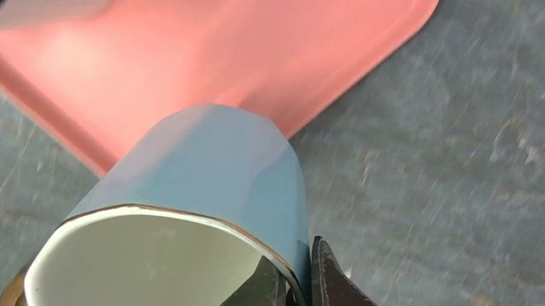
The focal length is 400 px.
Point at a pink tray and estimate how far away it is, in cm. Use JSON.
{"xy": [263, 46], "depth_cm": 21.7}
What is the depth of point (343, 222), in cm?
27.4
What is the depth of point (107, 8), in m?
0.205
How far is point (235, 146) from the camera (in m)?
0.136
